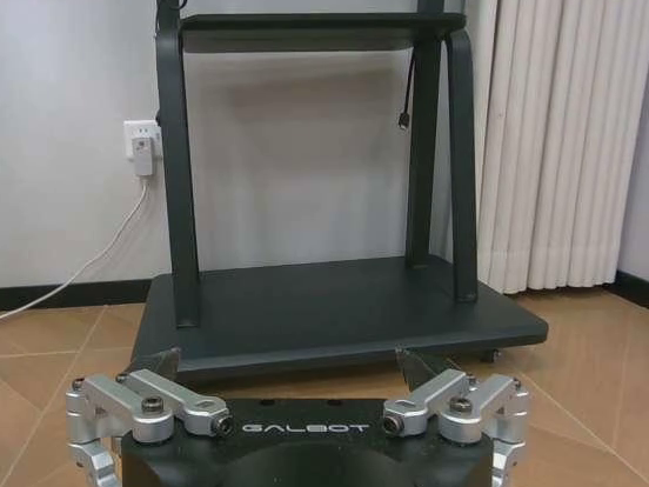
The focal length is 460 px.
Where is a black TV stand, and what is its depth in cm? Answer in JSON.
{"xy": [240, 322], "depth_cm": 82.0}
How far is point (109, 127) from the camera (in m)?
1.018
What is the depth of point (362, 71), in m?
1.036
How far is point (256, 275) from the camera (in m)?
1.045
